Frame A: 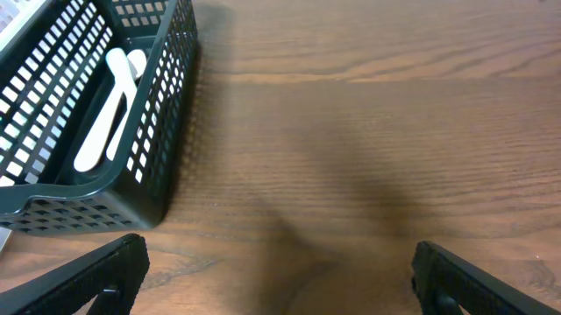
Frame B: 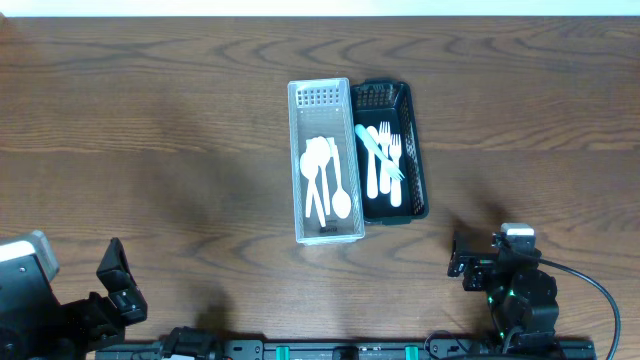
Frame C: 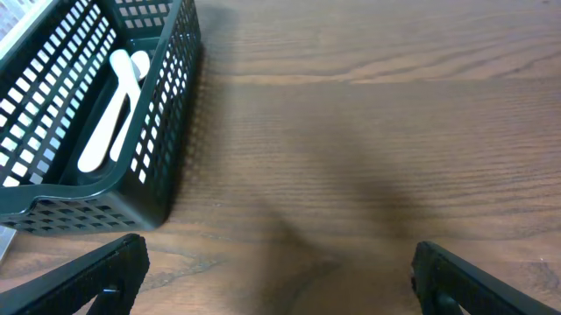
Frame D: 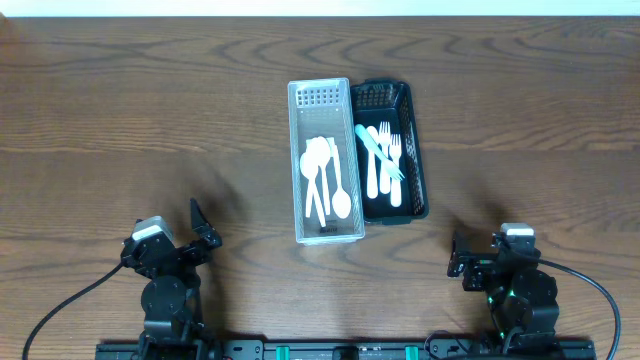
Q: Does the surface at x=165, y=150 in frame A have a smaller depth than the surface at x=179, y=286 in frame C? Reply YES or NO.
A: NO
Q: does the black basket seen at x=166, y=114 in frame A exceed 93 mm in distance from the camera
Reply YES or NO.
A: YES
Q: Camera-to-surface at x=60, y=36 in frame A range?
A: approximately 271 mm
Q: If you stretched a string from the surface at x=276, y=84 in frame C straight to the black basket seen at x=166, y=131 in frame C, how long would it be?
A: approximately 134 mm
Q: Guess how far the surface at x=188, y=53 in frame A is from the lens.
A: approximately 304 mm
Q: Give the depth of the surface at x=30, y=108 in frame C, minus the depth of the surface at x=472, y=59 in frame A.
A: -74 mm
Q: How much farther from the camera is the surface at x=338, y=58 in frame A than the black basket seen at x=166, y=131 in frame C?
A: 104 mm
